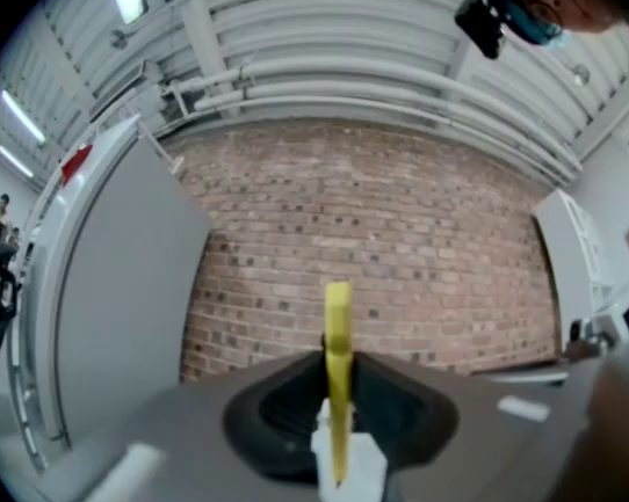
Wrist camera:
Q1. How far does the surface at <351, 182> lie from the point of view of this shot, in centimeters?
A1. 88.3 centimeters

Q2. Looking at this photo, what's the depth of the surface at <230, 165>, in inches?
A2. 40.5 inches

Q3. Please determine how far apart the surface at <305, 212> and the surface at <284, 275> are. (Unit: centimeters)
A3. 31.3 centimeters

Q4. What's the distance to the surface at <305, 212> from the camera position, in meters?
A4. 0.827 meters

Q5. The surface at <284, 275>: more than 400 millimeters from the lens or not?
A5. yes

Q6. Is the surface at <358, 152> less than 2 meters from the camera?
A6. yes

